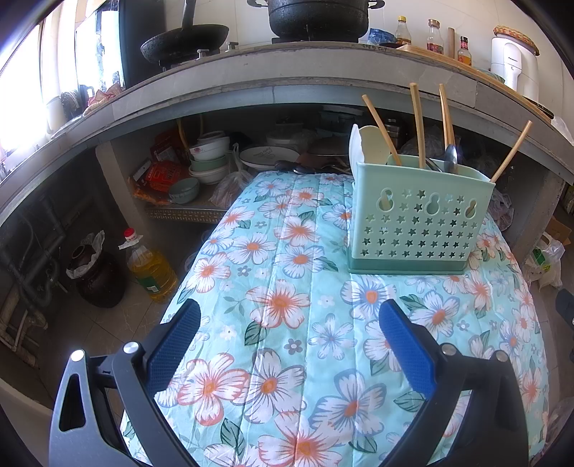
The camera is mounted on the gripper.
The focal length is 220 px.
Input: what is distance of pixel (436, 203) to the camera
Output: Close to 0.200 m.
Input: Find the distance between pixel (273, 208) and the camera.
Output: About 0.376 m.
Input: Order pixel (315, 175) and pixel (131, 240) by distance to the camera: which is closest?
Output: Pixel (315, 175), I think.
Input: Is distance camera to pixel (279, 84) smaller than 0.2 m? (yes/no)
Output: No
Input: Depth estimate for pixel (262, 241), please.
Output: Looks like 0.317 m.
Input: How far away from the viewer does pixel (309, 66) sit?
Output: That's 0.266 m.
